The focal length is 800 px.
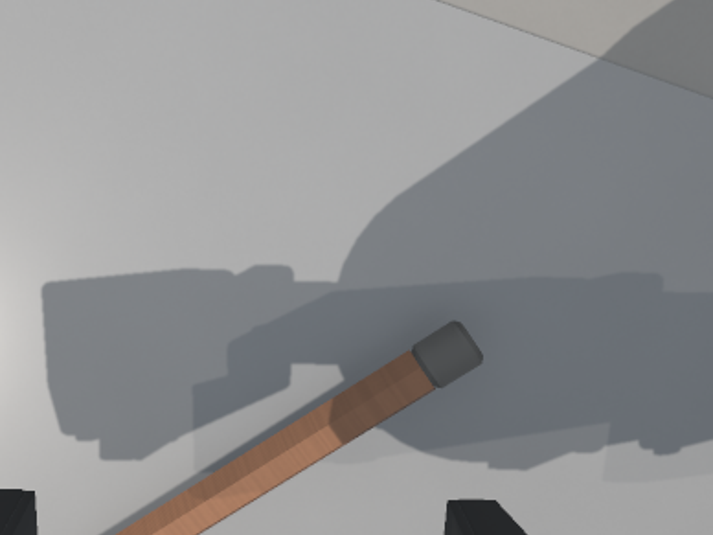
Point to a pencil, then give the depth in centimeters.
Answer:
[269, 464], 14.7 centimeters

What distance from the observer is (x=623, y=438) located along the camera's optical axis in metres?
0.165

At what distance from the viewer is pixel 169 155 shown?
0.141 m

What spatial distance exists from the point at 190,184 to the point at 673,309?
0.306 feet

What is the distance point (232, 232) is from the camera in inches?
5.72

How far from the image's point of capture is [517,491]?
165 millimetres

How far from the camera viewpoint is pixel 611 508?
0.169m

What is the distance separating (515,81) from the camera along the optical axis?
14.6 centimetres

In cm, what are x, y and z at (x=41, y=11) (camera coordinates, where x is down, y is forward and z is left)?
(-4.4, 13.2, 5.4)

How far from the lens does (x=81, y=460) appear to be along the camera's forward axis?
0.499ft

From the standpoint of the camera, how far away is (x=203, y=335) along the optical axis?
149 mm

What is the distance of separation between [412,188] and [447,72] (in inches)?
0.81

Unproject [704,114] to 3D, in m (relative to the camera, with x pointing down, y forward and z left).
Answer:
(-0.026, 0.152, -0.060)
